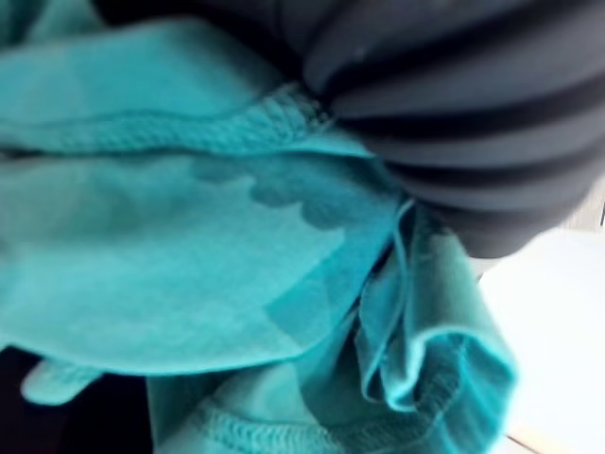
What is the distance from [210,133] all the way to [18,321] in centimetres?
5.9

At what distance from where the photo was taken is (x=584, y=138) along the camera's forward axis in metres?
0.05

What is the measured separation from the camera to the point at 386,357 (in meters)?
0.08

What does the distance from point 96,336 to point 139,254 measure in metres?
0.02

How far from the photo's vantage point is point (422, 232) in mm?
77

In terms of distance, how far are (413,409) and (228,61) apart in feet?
0.33

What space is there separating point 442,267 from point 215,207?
0.06 m

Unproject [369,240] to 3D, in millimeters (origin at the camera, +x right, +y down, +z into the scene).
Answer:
(17, 1, 80)

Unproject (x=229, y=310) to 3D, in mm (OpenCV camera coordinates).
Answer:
(-21, 18, 73)

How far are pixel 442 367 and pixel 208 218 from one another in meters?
0.07

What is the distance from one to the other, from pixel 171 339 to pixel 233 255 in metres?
0.03

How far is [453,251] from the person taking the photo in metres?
0.07

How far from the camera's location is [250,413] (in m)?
0.09

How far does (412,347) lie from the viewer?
66 millimetres

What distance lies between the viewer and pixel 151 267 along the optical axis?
6.3 centimetres

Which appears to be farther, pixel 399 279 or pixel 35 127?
pixel 399 279

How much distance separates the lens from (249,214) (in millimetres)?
64

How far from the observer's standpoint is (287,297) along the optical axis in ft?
0.25

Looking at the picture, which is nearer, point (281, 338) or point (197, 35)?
point (197, 35)

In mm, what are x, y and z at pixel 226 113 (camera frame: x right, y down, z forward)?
(-18, -27, 63)

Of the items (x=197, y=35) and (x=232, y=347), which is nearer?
(x=197, y=35)
